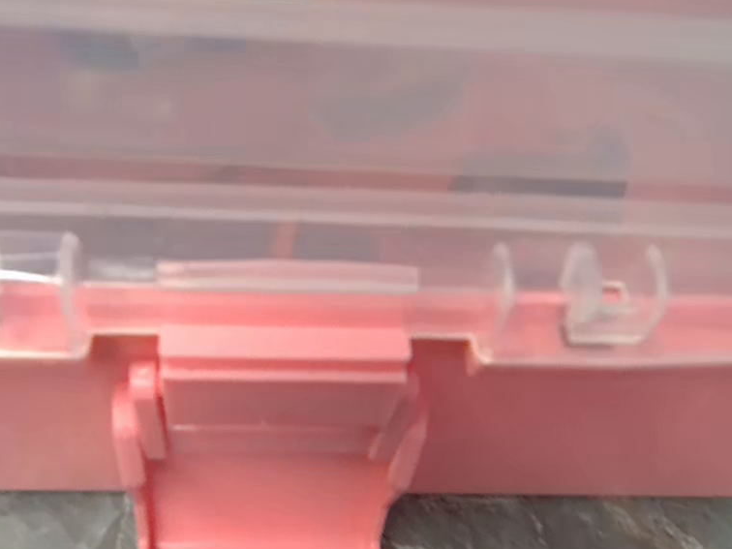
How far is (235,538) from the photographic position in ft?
0.398

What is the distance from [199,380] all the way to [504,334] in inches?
1.55

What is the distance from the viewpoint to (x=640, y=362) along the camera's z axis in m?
0.092

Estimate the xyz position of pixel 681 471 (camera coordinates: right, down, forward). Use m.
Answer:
(0.061, 0.038, 0.140)

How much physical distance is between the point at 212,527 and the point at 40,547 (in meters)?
0.043

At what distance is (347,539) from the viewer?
126mm

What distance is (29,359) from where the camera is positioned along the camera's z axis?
0.075 metres

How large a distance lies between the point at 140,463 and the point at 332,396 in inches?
1.39

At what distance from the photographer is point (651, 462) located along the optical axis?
5.33 inches

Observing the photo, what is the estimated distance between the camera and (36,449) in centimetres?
10.6

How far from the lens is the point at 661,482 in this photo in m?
0.145

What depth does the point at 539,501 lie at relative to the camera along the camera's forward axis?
15.4 centimetres

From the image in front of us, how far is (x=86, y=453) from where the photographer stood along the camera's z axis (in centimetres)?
11.0

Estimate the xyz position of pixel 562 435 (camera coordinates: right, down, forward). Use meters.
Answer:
(0.034, 0.027, 0.122)

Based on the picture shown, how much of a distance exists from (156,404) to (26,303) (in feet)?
0.068

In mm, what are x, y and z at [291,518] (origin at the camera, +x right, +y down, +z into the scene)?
(-14, 43, 118)
